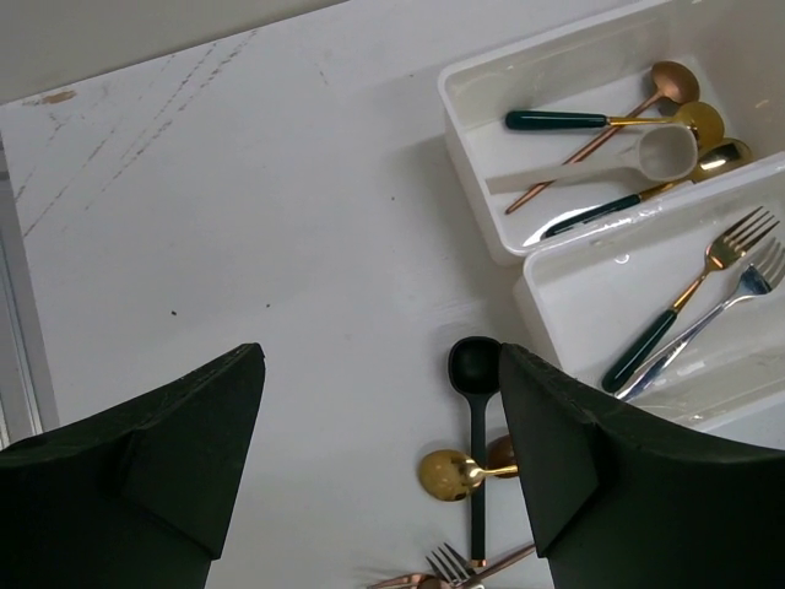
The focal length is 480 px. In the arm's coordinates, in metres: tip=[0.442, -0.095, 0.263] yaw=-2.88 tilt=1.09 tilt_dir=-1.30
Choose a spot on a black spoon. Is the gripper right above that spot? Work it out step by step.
Black spoon: at (472, 365)
Where the gripper would land: (395, 381)
Error right in the picture ≈ 0.061 m
Error up in the picture ≈ 0.011 m
Picture right, in the arm's axes = (cos(yaw), sin(yaw)) = (cos(-2.88), sin(-2.88)) = (-0.966, -0.259)
Picture up, in the arm's axes = (-sin(yaw), cos(yaw)) = (0.259, -0.966)
Move = error right × picture right + error up × picture up = 0.061 × (-0.966, -0.259) + 0.011 × (0.259, -0.966) = (-0.056, -0.026) m
Goal = tip + move = (0.442, -0.095) + (-0.056, -0.026) = (0.386, -0.121) m
Distance to move = √((-0.056)² + (-0.026)²) = 0.062 m
Lined up (within 0.02 m)? 0.062 ≥ 0.02, so no
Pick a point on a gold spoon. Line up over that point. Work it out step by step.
Gold spoon: at (450, 475)
Where the gripper would land: (395, 381)
Error right in the picture ≈ 0.043 m
Error up in the picture ≈ -0.073 m
Picture right, in the arm's axes = (cos(yaw), sin(yaw)) = (cos(-2.88), sin(-2.88)) = (-0.966, -0.259)
Picture up, in the arm's axes = (-sin(yaw), cos(yaw)) = (0.259, -0.966)
Move = error right × picture right + error up × picture up = 0.043 × (-0.966, -0.259) + (-0.073) × (0.259, -0.966) = (-0.060, 0.059) m
Goal = tip + move = (0.442, -0.095) + (-0.060, 0.059) = (0.382, -0.036) m
Distance to move = √((-0.060)² + 0.059²) = 0.084 m
Already lined up (within 0.02 m)? 0.084 ≥ 0.02, so no
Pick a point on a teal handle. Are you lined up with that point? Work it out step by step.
Teal handle: at (519, 119)
Where the gripper would land: (395, 381)
Error right in the picture ≈ 0.106 m
Error up in the picture ≈ 0.216 m
Picture right, in the arm's axes = (cos(yaw), sin(yaw)) = (cos(-2.88), sin(-2.88)) = (-0.966, -0.259)
Picture up, in the arm's axes = (-sin(yaw), cos(yaw)) = (0.259, -0.966)
Move = error right × picture right + error up × picture up = 0.106 × (-0.966, -0.259) + 0.216 × (0.259, -0.966) = (-0.046, -0.236) m
Goal = tip + move = (0.442, -0.095) + (-0.046, -0.236) = (0.396, -0.331) m
Distance to move = √((-0.046)² + (-0.236)²) = 0.240 m
Lined up (within 0.02 m)? 0.240 ≥ 0.02, so no
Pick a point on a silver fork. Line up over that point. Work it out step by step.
Silver fork: at (764, 273)
Where the gripper would land: (395, 381)
Error right in the picture ≈ 0.300 m
Error up in the picture ≈ 0.083 m
Picture right, in the arm's axes = (cos(yaw), sin(yaw)) = (cos(-2.88), sin(-2.88)) = (-0.966, -0.259)
Picture up, in the arm's axes = (-sin(yaw), cos(yaw)) = (0.259, -0.966)
Move = error right × picture right + error up × picture up = 0.300 × (-0.966, -0.259) + 0.083 × (0.259, -0.966) = (-0.268, -0.158) m
Goal = tip + move = (0.442, -0.095) + (-0.268, -0.158) = (0.174, -0.253) m
Distance to move = √((-0.268)² + (-0.158)²) = 0.311 m
Already lined up (within 0.02 m)? 0.311 ≥ 0.02, so no
